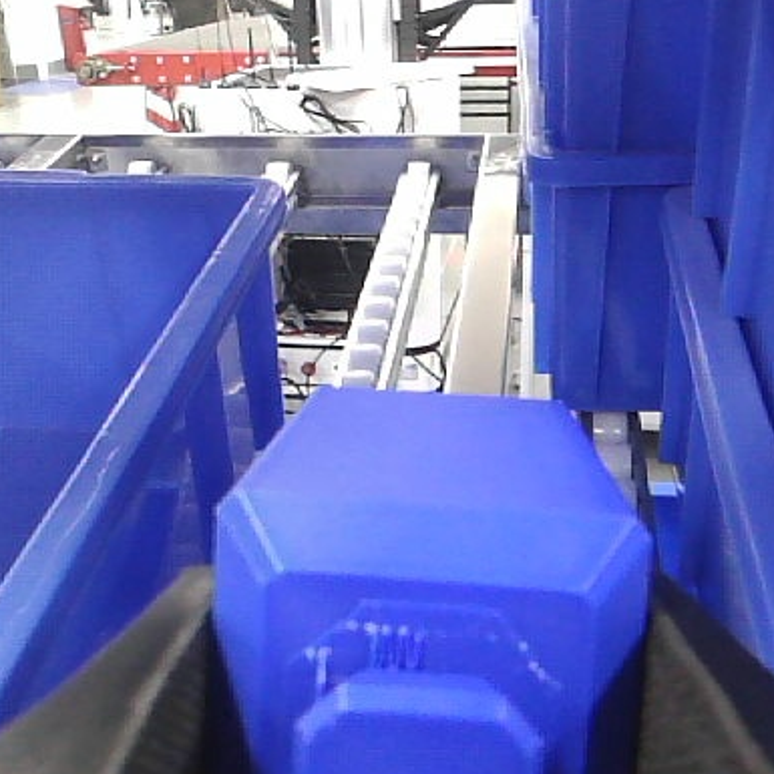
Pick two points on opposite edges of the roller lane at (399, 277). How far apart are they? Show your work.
Physical size ~ 4.3 cm
Opposite edges: (369, 271), (418, 281)
Size in the image = sqrt((418 - 369)**2 + (281 - 271)**2) = 50 px
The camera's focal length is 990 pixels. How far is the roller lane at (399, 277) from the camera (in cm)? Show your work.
Distance = focal length * physical size / size in the image = 990 * 4.3 / 50 = 85.1 cm
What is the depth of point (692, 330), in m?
0.42
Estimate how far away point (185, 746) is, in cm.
9.3
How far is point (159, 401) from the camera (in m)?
0.37
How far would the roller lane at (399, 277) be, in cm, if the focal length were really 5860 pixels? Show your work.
Distance = focal length * physical size / size in the image = 5860 * 4.3 / 50 = 504.0 cm
